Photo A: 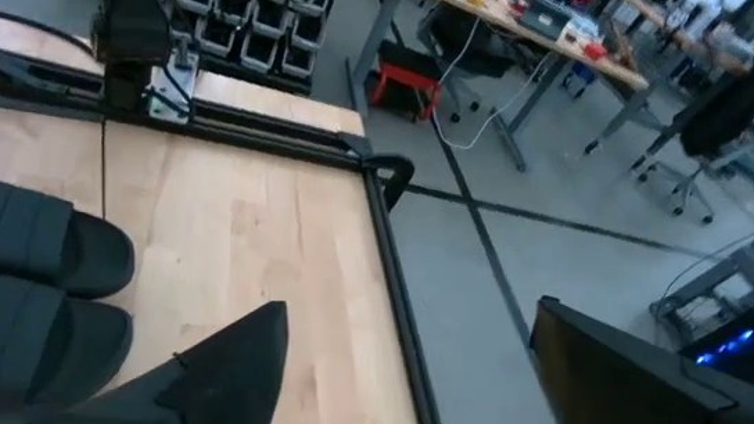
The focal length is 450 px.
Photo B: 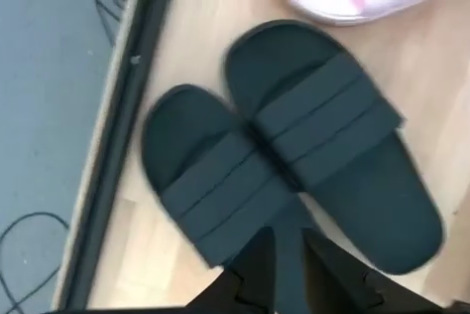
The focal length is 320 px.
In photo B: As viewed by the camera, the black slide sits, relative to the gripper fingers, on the right.
